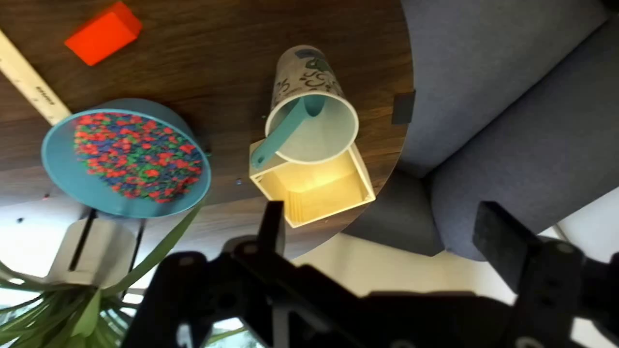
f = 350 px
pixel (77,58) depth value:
37.6 cm
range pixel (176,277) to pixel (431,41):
115.0 cm
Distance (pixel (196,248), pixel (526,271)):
63.2 cm
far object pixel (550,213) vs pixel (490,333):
pixel (550,213)
